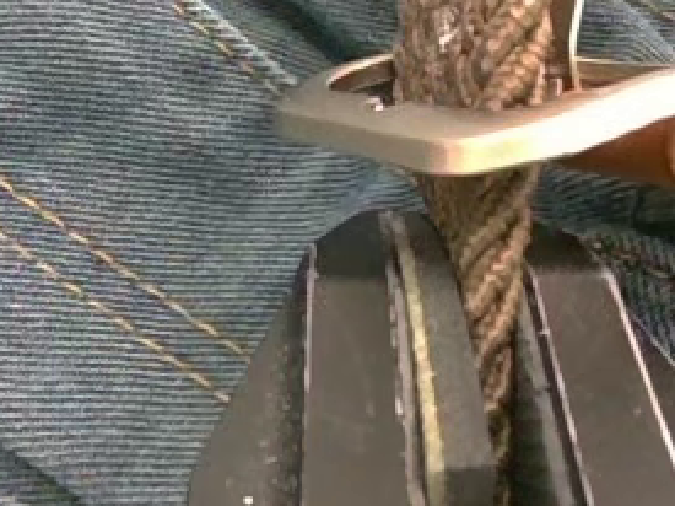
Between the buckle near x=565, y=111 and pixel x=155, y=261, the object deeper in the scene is pixel x=155, y=261.
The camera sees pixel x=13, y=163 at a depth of 109 millimetres.
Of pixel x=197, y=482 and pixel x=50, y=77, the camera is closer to pixel x=197, y=482.
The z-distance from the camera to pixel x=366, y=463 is 61 millimetres.
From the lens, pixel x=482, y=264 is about 73 millimetres away.
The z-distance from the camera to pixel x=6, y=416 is 100 millimetres.
